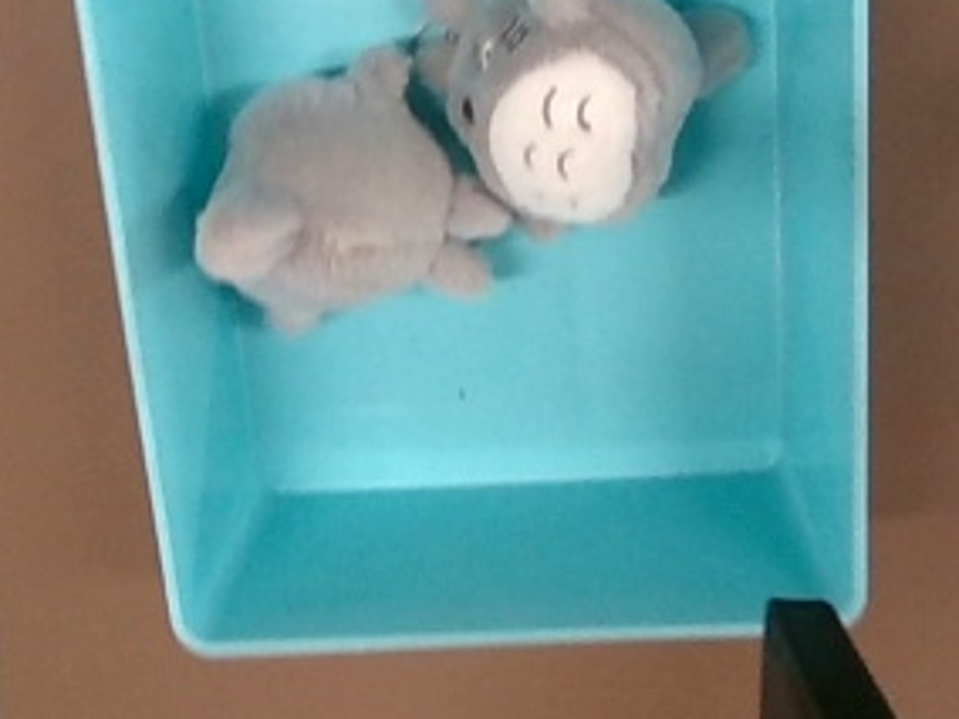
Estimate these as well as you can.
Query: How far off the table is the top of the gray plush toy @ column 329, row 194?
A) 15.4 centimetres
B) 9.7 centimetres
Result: B
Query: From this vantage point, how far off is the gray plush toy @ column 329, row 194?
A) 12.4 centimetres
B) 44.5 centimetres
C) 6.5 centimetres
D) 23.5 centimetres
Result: B
